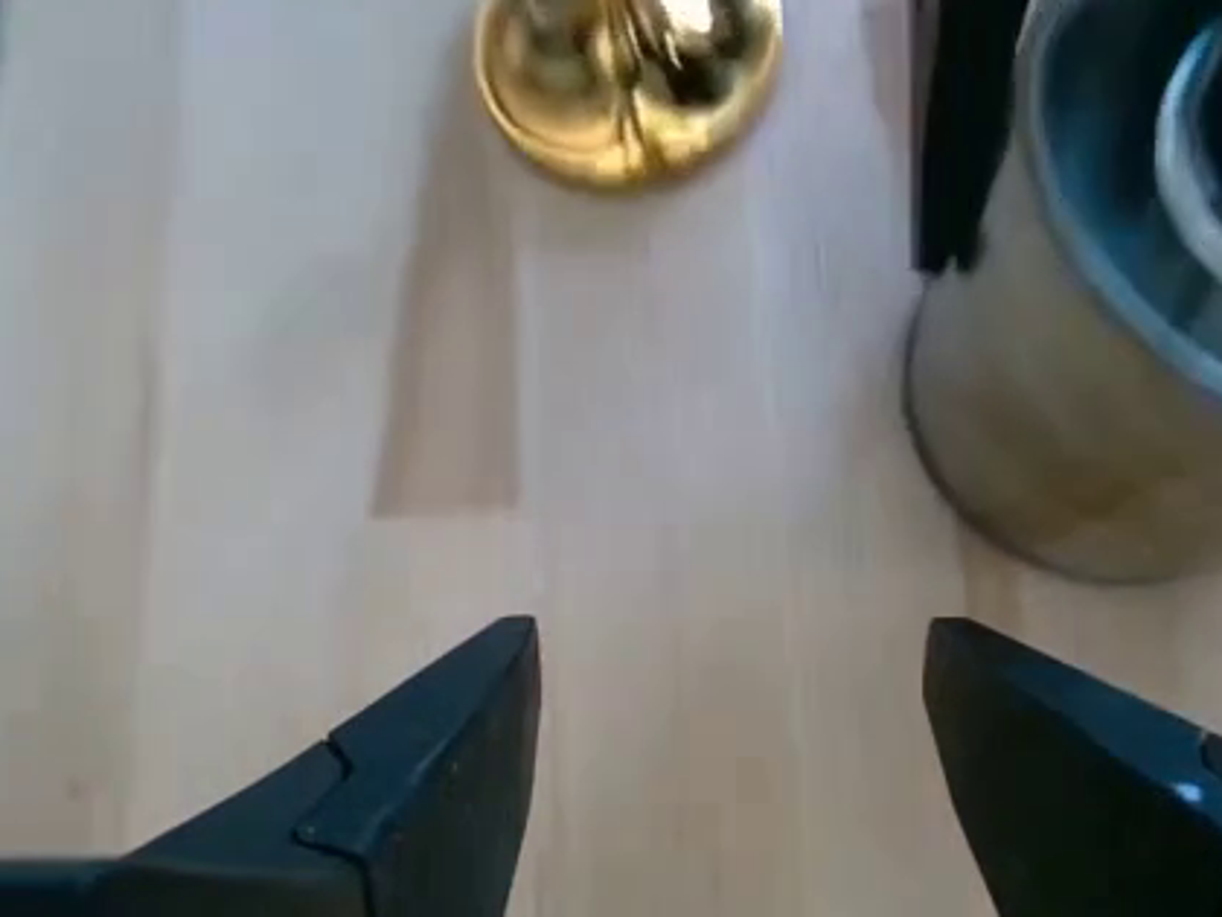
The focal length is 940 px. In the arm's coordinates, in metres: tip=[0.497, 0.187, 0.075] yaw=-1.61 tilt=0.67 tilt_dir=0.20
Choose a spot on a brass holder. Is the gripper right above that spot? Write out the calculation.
Brass holder: pixel (627, 50)
Spot straight below the gripper: (790, 691)
Error right in the image ≈ -0.027 m
Error up in the image ≈ 0.127 m
Image right, in the arm's axes = (cos(yaw), sin(yaw)) = (cos(-1.61), sin(-1.61)) = (-0.039, -0.999)
Image up, in the arm's axes = (-sin(yaw), cos(yaw)) = (0.999, -0.039)
Move = error right × image right + error up × image up = -0.027 × (-0.039, -0.999) + 0.127 × (0.999, -0.039) = (0.128, 0.022) m
New position = tip + move = (0.497, 0.187) + (0.128, 0.022) = (0.625, 0.209) m
Length of the move = √(0.128² + 0.022²) = 0.130 m
Lined up (within 0.02 m)? 0.130 ≥ 0.02, so no
